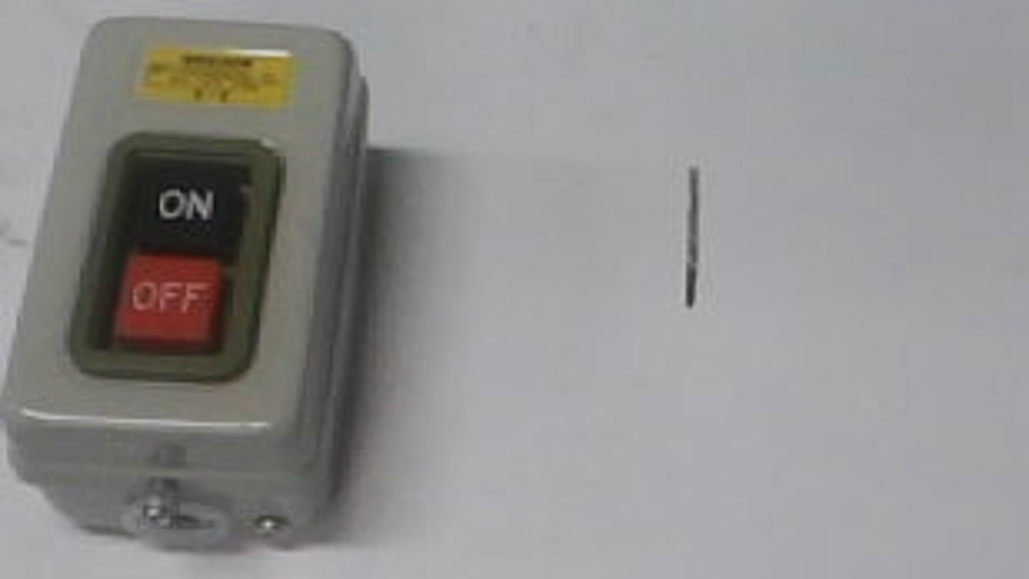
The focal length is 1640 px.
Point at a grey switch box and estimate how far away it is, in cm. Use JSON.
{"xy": [174, 384], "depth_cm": 29.9}
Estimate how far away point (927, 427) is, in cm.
35.7
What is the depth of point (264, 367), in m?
0.301
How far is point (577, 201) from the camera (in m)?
0.384
